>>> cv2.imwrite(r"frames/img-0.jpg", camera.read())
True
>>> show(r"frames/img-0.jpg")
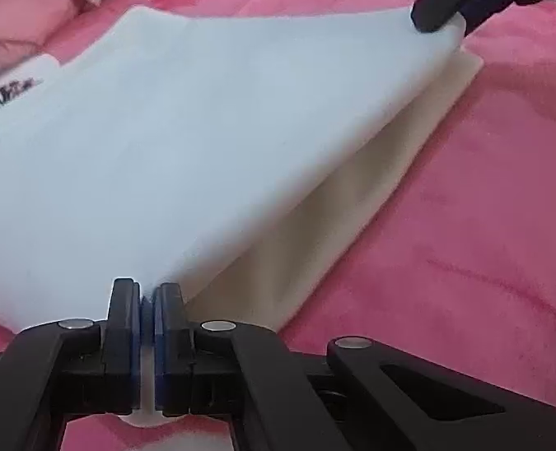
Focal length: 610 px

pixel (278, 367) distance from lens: 3.8 in
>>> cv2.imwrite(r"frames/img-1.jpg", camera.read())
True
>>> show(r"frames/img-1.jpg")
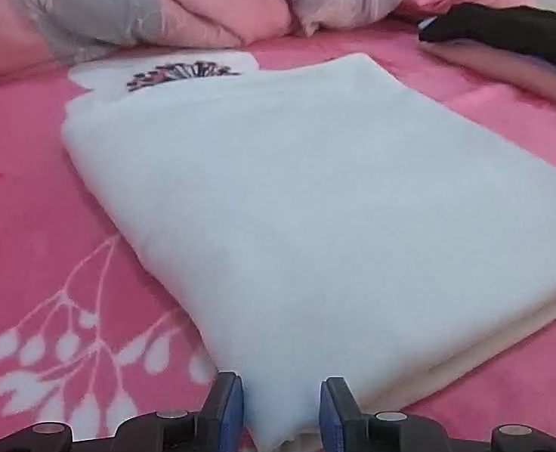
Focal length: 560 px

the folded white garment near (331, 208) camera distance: 9.5 in
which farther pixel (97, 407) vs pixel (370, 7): pixel (370, 7)
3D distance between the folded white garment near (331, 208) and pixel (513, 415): 4.5 in
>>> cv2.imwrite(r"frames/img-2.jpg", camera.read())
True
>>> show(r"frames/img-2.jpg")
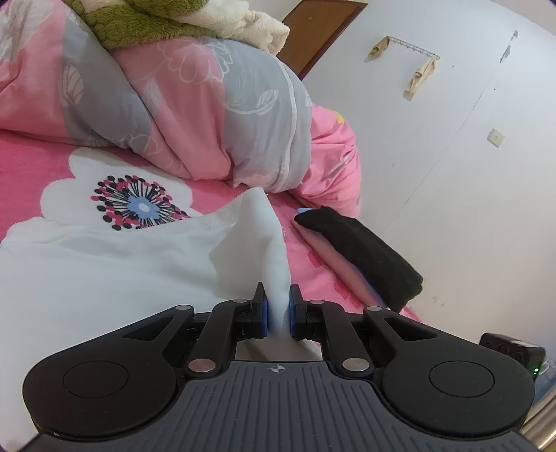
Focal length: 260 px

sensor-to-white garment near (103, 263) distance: 5.8 in
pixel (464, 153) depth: 44.0 in
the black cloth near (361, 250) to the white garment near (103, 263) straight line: 17.2 in
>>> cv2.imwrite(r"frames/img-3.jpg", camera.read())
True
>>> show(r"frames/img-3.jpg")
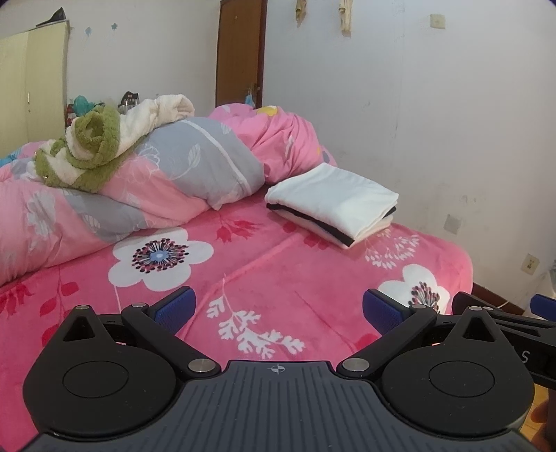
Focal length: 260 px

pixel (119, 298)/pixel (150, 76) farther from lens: pixel (150, 76)
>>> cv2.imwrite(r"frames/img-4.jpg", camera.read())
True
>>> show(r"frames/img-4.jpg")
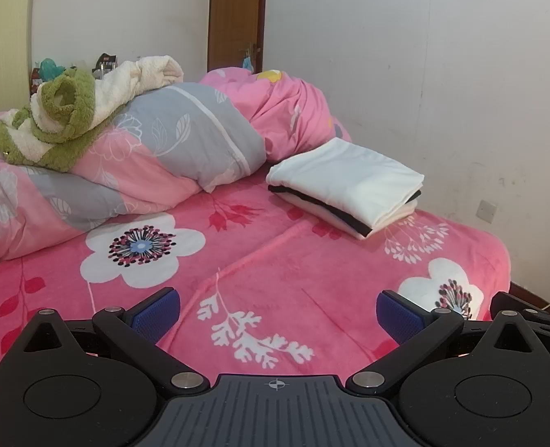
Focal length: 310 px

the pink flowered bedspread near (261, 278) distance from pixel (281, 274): 1.4 in
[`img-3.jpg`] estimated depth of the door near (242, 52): 80.7 in
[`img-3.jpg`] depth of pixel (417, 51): 39.7 in
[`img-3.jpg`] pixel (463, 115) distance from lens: 37.9 in
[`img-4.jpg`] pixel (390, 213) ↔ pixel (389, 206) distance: 0.5 in
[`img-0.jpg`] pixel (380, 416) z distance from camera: 3.4 in
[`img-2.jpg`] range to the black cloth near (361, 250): 19.0 in
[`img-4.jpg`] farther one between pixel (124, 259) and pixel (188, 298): pixel (124, 259)
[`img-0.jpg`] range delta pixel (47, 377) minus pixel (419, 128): -6.9 in
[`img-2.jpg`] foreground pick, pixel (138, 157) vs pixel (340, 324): pixel (340, 324)
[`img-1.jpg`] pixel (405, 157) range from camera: 11.5 in
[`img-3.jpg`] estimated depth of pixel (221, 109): 39.2 in
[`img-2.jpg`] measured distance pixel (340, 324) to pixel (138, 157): 15.0 in
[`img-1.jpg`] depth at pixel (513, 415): 7.2 in
